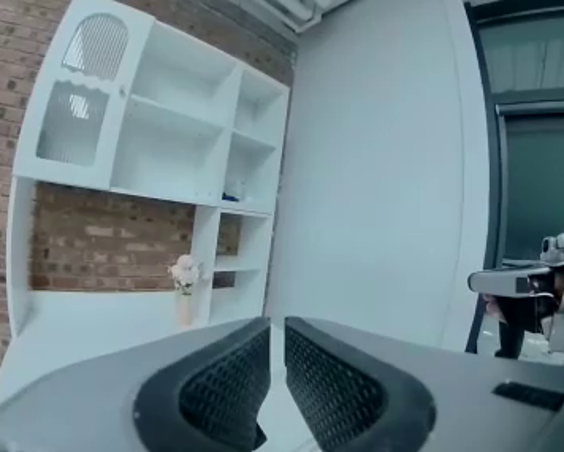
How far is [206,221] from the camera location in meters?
1.010

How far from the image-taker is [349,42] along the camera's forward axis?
1.243m

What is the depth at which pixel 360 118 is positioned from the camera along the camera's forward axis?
119.2 centimetres

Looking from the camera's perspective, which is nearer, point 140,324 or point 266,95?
point 140,324

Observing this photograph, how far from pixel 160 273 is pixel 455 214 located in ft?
4.442

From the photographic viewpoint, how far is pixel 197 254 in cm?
105.3

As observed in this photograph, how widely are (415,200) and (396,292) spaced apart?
41.7 centimetres

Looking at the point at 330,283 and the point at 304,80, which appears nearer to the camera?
the point at 330,283

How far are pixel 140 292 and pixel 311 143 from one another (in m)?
1.256

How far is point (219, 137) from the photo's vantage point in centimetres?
96.1

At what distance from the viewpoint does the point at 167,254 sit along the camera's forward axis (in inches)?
44.14

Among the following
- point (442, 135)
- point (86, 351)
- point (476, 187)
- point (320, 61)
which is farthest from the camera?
point (320, 61)

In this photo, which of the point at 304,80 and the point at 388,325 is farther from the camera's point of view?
the point at 304,80

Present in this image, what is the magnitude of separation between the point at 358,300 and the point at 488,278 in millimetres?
943

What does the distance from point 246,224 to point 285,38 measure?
1.430 m

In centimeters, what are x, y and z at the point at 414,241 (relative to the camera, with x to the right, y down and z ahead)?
(57.4, 7.6, 97.6)

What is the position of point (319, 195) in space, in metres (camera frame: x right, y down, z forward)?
(0.216, -0.173, 1.368)

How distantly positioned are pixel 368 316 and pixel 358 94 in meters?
1.178

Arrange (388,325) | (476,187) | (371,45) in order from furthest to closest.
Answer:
(371,45), (388,325), (476,187)

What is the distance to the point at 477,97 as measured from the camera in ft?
2.487

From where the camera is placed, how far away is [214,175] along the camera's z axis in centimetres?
95.7

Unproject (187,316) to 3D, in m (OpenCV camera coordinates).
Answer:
(-0.390, 0.384, 0.940)

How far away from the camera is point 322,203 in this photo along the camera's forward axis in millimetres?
1349
